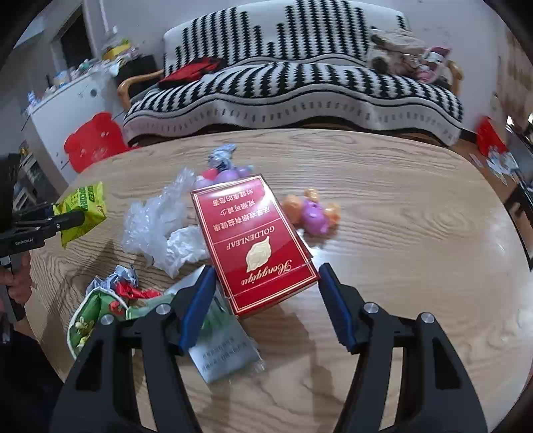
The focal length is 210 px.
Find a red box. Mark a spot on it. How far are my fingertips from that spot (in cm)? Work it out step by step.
Where the fingertips would meet: pixel (268, 275), depth ~ 12.9 cm
Red box: pixel (263, 263), depth ~ 11.9 cm
Forward = object depth - fingertip depth = 11.9 - 12.9 = -1.0 cm
Right of the fingertips ~ -0.3 cm
Down from the fingertips ~ -1.0 cm
Total distance = sqrt(forward**2 + right**2 + down**2) = sqrt((-1.0)**2 + (-0.3)**2 + (-1.0)**2) = 1.4 cm
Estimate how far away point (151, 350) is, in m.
0.051
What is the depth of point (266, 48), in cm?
86.6
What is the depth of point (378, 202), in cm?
22.9
